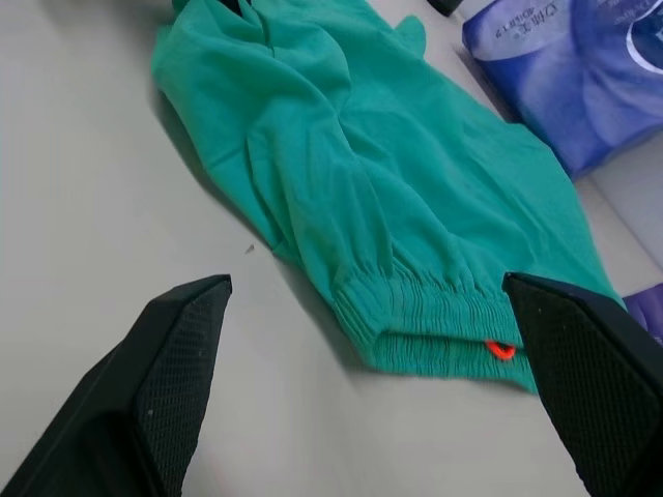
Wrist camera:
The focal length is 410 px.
**How far do you reckon the small orange tag near (501, 351) is from the point at (404, 192) in centimetres? Format: JSON**
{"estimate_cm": 10.5}

**What's the 3D distance the point at (289, 28) to the point at (411, 386) in centimetres? Format: JSON**
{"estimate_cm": 21.3}

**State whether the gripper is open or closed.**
open

**What's the z-distance of the small orange tag near (501, 351) from the camera in centimetres? Format: JSON**
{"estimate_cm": 22.2}

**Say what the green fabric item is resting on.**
The green fabric item is lying on a pale, flat surface.

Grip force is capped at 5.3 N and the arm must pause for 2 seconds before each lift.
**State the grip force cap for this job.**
5.3 N

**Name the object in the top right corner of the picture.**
a blue plastic package

